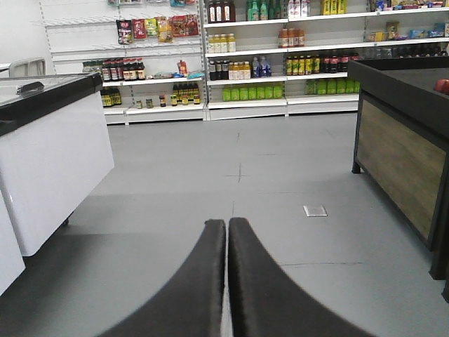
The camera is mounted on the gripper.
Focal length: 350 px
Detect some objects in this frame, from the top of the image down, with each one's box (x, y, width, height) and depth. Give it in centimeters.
- snack bag: [132, 19, 15, 20]; 402.1 cm
- snack bag: [116, 20, 17, 24]; 398.1 cm
- white store shelf: [208, 76, 79, 10]; 385.3 cm
- green bottle: [327, 78, 10, 16]; 397.5 cm
- green bottle: [316, 79, 11, 16]; 396.0 cm
- green bottle: [273, 82, 10, 17]; 398.2 cm
- green bottle: [222, 86, 9, 16]; 402.4 cm
- green bottle: [231, 86, 9, 15]; 403.9 cm
- green bottle: [248, 86, 9, 14]; 400.4 cm
- green bottle: [257, 86, 8, 14]; 400.4 cm
- white store shelf: [286, 93, 73, 12]; 392.6 cm
- white store shelf: [208, 98, 79, 12]; 390.3 cm
- white store shelf: [126, 103, 78, 13]; 401.2 cm

